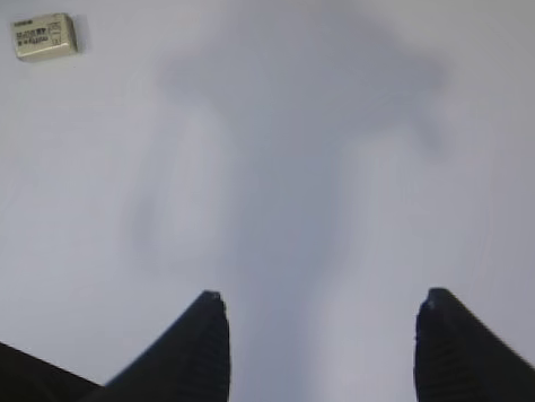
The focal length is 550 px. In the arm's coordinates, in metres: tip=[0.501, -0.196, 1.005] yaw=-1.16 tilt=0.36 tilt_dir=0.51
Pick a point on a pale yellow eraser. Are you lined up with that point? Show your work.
Pale yellow eraser: pixel (44, 36)
Going straight down, the gripper lands at: (324, 208)
Offset right in the picture ≈ -0.163 m
Offset up in the picture ≈ 0.102 m
Picture right, in the arm's axes = (cos(yaw), sin(yaw)) = (cos(-1.16), sin(-1.16)) = (0.399, -0.917)
Picture up, in the arm's axes = (-sin(yaw), cos(yaw)) = (0.917, 0.399)
Move = offset right * picture right + offset up * picture up = -0.163 * (0.399, -0.917) + 0.102 * (0.917, 0.399) = (0.028, 0.190) m
New position = tip + move = (0.501, -0.196) + (0.028, 0.190) = (0.529, -0.006) m
Length of the move = sqrt(0.028^2 + 0.190^2) = 0.192 m
Lined up (within 0.02 m)? 0.192 >= 0.02, so no
